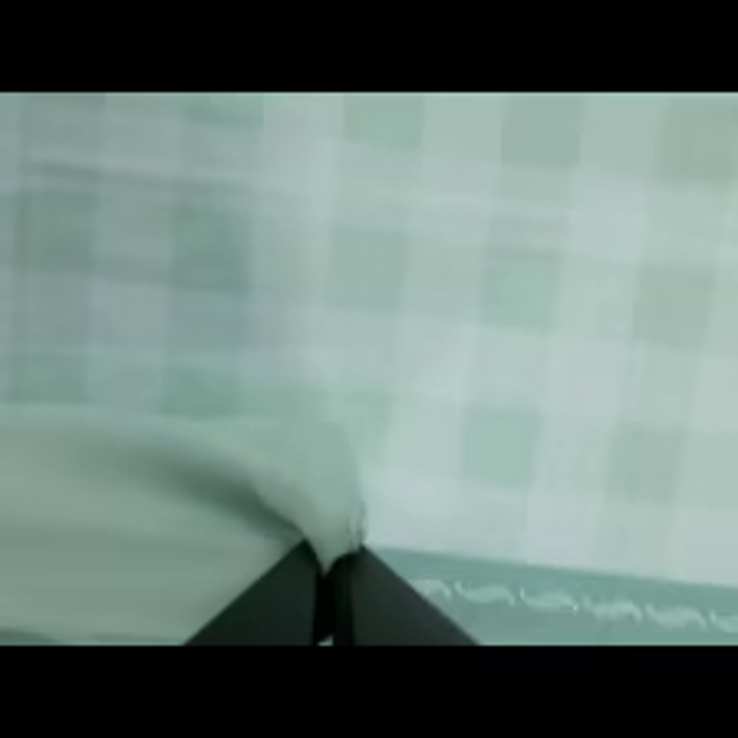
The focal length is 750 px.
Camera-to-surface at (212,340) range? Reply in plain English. It's 39.9 cm away.
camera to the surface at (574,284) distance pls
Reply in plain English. I'd say 40.0 cm.
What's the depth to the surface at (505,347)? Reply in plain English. Approximately 40.4 cm.
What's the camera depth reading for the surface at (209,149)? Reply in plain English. About 38.4 cm.
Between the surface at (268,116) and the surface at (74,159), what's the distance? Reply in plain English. Around 10.1 cm.
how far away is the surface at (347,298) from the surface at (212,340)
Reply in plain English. About 7.5 cm apart.
